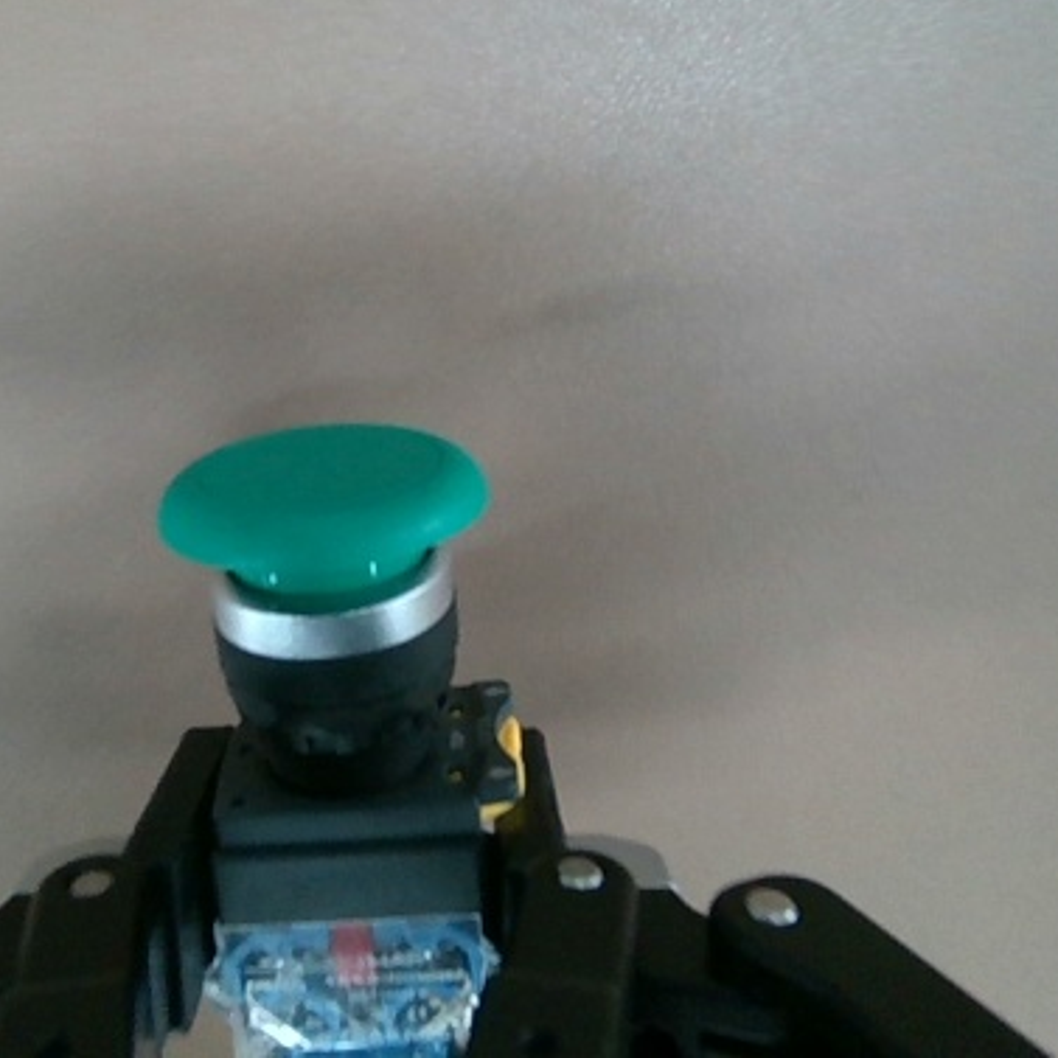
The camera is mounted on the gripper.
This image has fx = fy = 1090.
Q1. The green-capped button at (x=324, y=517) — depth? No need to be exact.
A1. 12 cm

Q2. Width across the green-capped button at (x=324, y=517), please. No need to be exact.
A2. 4 cm

